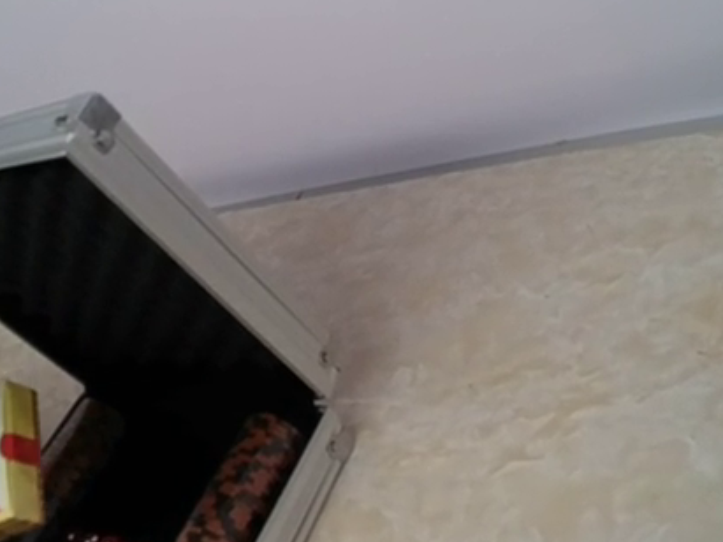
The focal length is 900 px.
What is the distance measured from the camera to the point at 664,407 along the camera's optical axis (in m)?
0.422

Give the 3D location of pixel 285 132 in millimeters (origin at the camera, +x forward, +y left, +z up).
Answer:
(724, 61, 112)

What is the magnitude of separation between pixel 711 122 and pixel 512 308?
21.1cm

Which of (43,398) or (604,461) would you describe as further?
(43,398)

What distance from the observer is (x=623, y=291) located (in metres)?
0.494

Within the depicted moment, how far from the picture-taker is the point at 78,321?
19.92 inches

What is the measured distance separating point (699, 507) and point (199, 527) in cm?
23.4

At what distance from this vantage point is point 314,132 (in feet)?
2.352

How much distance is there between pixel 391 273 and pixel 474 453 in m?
0.176

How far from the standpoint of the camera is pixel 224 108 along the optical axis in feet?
2.370

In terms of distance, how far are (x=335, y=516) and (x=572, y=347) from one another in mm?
156

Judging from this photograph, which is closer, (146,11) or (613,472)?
(613,472)

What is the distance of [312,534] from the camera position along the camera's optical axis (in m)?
0.452

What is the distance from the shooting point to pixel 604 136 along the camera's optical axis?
0.632 meters

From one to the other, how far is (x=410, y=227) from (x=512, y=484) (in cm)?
24.7

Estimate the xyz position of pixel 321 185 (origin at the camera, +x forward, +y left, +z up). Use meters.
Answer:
(0.754, 0.034, 0.072)

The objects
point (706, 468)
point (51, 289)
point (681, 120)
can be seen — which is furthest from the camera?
point (681, 120)

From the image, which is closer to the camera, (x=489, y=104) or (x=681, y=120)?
(x=681, y=120)

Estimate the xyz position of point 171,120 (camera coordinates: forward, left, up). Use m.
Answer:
(0.746, 0.160, 0.128)

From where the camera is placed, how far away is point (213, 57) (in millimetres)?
688

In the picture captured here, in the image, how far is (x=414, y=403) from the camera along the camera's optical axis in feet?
1.623

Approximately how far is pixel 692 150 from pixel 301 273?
28.0cm

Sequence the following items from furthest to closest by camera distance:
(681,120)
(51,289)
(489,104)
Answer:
(489,104), (681,120), (51,289)
